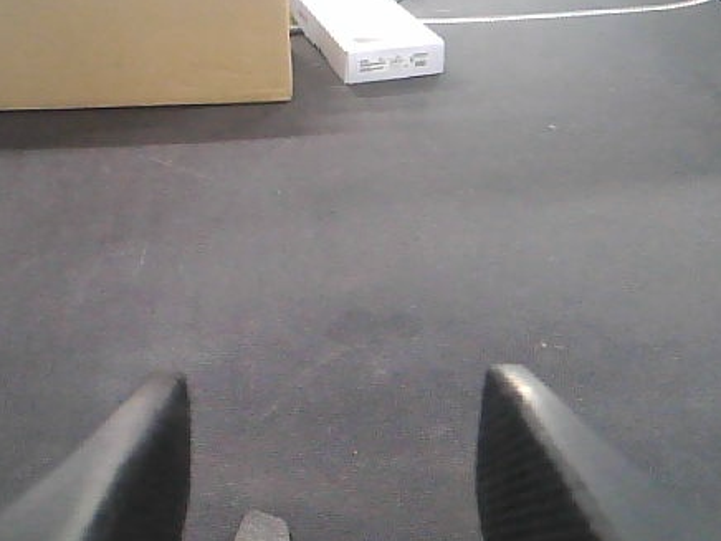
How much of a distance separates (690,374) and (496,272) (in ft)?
0.555

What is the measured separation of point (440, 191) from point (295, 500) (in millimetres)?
402

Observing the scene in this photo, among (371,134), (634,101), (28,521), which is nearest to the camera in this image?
(28,521)

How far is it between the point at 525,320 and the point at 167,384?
0.517 meters

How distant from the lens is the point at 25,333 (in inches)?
23.61

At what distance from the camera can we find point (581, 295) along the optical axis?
2.095 feet

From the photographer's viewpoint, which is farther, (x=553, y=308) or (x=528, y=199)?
(x=528, y=199)

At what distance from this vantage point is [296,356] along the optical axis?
1.886ft

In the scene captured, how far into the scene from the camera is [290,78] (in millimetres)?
991

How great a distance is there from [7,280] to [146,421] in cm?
61.4

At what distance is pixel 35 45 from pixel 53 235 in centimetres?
33.2

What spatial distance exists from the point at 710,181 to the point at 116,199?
0.578 m

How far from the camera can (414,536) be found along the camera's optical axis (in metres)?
0.446

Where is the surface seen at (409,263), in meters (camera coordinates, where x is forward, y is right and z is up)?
(0.680, 0.040, 0.006)

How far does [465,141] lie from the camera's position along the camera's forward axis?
0.897m

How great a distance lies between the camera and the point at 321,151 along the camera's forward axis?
879 millimetres

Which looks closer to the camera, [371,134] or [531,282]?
[531,282]

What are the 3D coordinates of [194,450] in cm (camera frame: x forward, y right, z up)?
(50.0, -10.1, -10.9)

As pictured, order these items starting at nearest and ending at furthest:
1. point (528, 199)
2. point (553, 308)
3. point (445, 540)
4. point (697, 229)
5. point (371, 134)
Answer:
point (445, 540) < point (553, 308) < point (697, 229) < point (528, 199) < point (371, 134)

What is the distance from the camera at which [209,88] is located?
0.986 meters

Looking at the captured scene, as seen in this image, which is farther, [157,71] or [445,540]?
[157,71]

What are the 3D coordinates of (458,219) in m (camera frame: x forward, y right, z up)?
(0.745, 0.090, 0.047)

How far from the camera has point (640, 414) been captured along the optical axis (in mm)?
525
